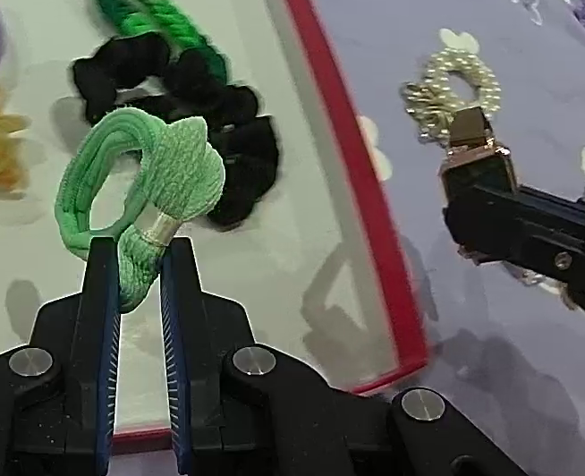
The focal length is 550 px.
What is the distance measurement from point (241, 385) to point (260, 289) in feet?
0.43

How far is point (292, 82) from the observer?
0.862 ft

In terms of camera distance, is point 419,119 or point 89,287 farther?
point 419,119

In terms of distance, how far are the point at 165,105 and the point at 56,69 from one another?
51 mm

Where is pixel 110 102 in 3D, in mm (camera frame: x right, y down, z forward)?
(-65, -48, 186)

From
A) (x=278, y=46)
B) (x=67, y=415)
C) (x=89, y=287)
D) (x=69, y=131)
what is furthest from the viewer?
(x=278, y=46)

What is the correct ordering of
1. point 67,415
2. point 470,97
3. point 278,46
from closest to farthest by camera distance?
point 67,415
point 278,46
point 470,97

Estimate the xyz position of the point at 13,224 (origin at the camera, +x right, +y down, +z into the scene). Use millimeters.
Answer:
(-96, -2, 175)

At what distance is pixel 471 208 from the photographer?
161 mm

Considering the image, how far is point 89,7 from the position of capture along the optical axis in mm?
223

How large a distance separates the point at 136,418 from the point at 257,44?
0.604ft

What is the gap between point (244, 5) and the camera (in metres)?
0.27

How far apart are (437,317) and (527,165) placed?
146 millimetres

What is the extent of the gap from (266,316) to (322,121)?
0.09m

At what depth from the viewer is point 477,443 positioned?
0.07 m

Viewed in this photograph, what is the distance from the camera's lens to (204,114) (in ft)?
0.68

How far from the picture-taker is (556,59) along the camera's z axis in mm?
420

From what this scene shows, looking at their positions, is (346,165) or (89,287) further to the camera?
(346,165)

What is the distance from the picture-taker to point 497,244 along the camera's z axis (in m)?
0.16

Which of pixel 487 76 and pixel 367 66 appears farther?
pixel 487 76

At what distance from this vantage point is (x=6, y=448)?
6.2cm

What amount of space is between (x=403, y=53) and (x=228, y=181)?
170mm

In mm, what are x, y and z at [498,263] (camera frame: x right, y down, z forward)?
(111, 18, 282)
